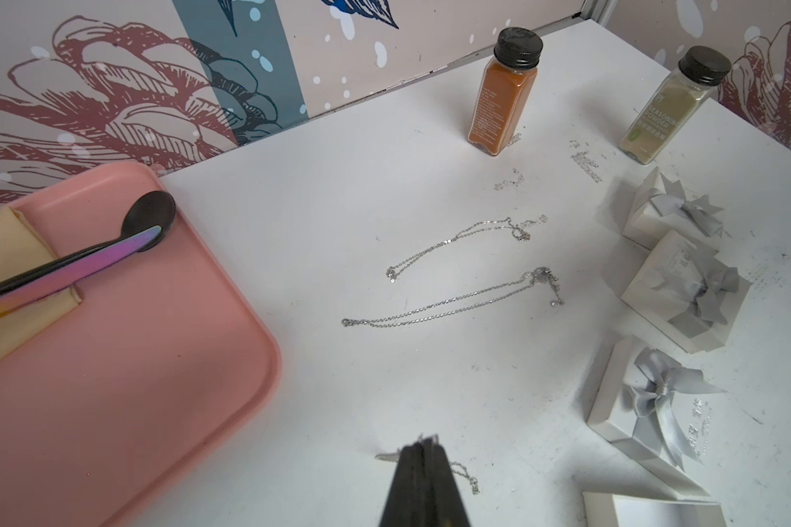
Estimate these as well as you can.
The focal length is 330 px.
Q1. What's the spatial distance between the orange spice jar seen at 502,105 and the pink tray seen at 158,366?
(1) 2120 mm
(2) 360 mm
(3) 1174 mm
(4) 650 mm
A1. (2) 360 mm

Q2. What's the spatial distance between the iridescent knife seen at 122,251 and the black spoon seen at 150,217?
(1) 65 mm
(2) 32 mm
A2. (2) 32 mm

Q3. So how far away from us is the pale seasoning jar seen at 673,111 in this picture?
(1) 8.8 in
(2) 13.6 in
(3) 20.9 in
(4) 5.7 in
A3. (2) 13.6 in

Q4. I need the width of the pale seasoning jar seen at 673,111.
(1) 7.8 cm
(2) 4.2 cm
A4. (2) 4.2 cm

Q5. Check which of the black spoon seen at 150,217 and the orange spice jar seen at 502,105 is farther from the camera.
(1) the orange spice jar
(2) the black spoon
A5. (1) the orange spice jar

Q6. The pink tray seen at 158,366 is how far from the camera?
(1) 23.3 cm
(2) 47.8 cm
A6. (1) 23.3 cm

